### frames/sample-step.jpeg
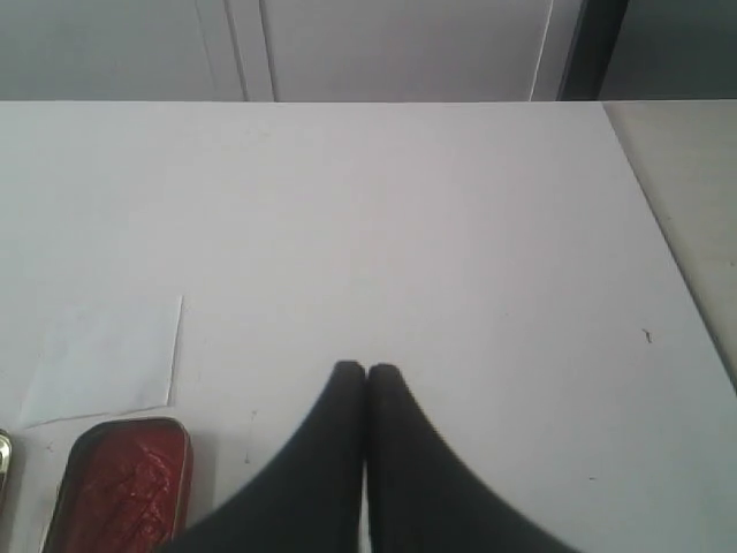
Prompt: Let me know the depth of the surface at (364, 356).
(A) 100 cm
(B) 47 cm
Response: (B)

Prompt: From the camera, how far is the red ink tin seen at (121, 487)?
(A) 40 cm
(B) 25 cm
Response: (A)

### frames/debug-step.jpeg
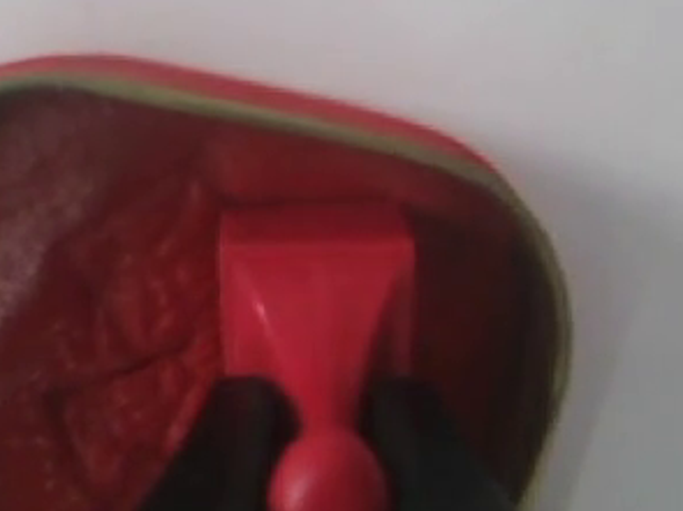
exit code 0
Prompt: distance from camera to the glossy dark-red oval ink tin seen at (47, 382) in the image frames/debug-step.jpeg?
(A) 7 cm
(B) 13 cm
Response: (B)

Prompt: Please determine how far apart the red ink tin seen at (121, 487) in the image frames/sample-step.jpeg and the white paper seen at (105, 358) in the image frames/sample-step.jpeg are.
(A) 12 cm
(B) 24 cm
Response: (A)

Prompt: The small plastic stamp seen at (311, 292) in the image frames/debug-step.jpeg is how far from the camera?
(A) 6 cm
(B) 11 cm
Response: (B)

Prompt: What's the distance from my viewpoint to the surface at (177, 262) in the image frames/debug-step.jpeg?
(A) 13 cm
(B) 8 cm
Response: (A)

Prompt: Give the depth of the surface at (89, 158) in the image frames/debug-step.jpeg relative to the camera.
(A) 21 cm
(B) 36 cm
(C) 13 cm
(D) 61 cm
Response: (C)

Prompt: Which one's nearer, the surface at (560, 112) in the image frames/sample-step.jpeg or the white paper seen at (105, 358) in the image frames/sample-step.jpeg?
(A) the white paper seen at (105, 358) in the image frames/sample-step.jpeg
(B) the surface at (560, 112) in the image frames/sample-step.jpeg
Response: (A)

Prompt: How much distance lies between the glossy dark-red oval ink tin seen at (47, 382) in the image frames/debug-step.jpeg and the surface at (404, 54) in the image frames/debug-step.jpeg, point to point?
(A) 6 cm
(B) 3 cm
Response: (A)

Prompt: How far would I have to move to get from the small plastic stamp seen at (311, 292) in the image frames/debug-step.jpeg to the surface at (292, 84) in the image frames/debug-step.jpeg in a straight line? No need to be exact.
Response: 3 cm

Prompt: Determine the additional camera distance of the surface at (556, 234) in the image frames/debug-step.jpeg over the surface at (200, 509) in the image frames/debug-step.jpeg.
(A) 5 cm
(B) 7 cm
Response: (A)

